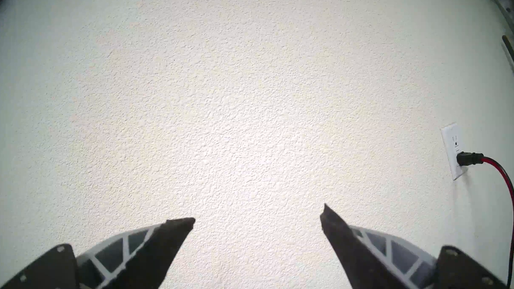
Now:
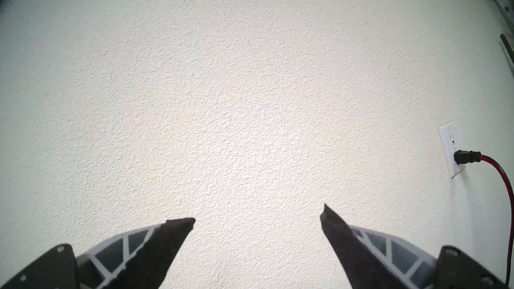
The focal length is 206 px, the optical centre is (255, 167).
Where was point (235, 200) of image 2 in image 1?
[238, 201]
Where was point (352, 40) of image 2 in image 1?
[355, 42]
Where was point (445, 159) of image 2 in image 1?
[448, 161]
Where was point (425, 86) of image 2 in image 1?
[428, 88]
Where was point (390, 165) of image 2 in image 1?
[393, 167]
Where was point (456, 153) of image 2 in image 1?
[458, 155]
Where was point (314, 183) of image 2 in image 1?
[317, 184]
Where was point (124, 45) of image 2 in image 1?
[128, 47]
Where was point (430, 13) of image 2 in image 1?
[432, 14]
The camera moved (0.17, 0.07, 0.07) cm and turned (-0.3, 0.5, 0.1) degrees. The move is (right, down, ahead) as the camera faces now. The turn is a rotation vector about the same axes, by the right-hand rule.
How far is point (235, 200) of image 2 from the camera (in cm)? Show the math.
In image 1: (238, 201)
Lens distortion: small
With the camera's turn undone = (238, 201) rotated by (0.3, -0.5, -0.1) degrees = (236, 200)
Parallax in x = 236 - 235 = 1 px, too small to triangulate
Estimated depth ≈ 28.5 cm
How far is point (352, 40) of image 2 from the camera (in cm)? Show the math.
In image 1: (355, 42)
Lens distortion: too large to triangulate
Estimated depth ≈ 34.0 cm
